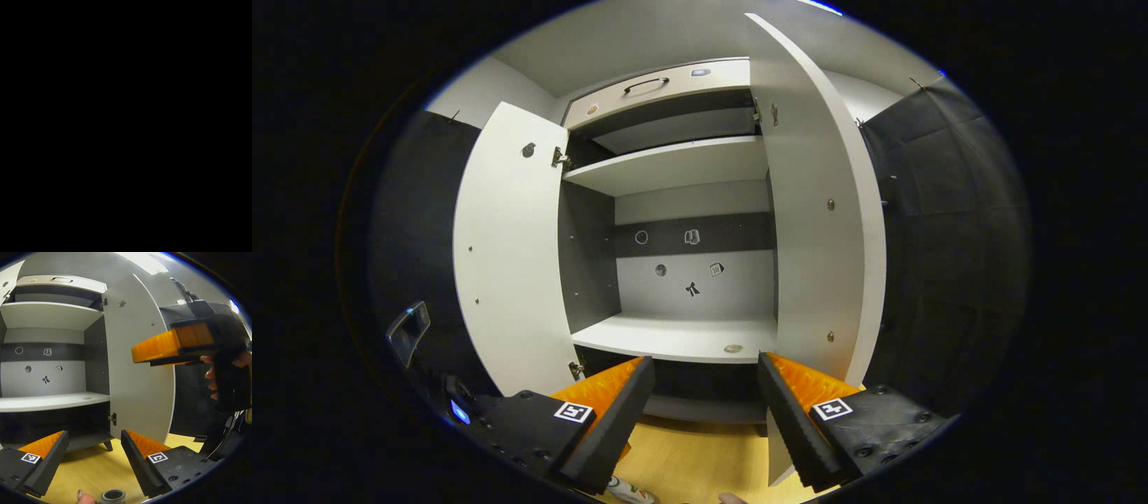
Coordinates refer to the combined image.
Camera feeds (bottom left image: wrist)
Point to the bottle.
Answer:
(113, 495)

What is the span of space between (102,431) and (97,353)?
44.0 cm

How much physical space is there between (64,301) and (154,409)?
0.77 m

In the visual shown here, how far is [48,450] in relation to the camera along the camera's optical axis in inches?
2.69

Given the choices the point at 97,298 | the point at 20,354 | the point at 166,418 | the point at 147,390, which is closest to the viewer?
the point at 166,418

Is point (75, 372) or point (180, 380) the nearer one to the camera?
point (75, 372)

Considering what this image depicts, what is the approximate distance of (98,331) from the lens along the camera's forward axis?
19.83 inches

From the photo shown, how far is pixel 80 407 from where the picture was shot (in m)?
0.59

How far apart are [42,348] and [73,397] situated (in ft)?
1.17

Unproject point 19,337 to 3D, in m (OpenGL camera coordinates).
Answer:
(-0.547, 0.266, -0.358)

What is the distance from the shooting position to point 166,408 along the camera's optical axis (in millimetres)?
281

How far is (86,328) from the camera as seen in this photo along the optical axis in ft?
1.95

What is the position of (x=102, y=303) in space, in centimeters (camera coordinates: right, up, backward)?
(-8.4, 41.2, -42.9)

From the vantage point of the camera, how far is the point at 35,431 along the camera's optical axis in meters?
0.36

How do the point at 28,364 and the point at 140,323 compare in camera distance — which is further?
the point at 28,364

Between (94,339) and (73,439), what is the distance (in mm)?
557

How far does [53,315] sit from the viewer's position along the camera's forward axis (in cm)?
37.2

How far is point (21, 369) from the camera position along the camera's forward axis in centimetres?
38.4
